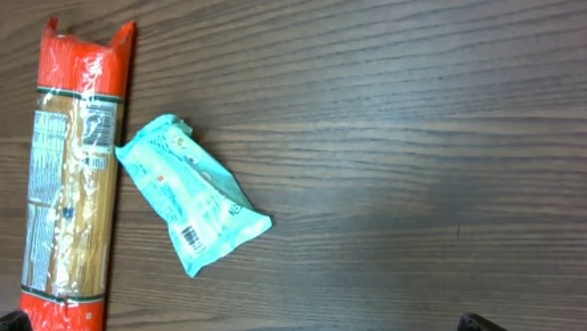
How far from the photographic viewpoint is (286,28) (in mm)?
356

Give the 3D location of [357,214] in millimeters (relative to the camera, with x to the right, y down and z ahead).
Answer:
(50, 39, 347)

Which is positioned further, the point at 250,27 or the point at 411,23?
the point at 250,27

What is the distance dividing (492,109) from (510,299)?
0.138 meters

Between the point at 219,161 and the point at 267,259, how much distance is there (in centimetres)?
9.3

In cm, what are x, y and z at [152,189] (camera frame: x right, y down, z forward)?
(-12.0, 2.0, 35.2)

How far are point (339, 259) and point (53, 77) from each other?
28.4cm

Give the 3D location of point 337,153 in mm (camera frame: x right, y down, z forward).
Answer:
(34, -9, 349)

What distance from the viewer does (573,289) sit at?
32.2cm

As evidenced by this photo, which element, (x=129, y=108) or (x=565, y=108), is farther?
(x=129, y=108)

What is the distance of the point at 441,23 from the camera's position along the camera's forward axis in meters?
0.335

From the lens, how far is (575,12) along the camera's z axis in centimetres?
32.0

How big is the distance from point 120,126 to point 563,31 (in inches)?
13.65

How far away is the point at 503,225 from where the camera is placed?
329mm

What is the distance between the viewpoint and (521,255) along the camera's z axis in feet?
1.074

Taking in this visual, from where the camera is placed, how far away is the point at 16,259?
1.340 feet

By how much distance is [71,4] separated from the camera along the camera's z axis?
39.3 centimetres

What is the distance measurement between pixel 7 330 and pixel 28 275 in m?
0.349

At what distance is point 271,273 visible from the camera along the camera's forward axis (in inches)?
14.19

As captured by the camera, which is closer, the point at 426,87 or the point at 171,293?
the point at 426,87

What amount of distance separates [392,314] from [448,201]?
9.7 cm
